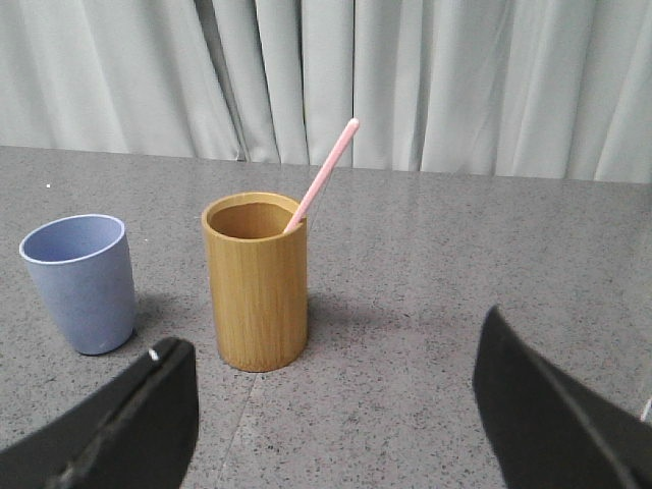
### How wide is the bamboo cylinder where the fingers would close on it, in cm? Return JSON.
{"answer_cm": 7.6}

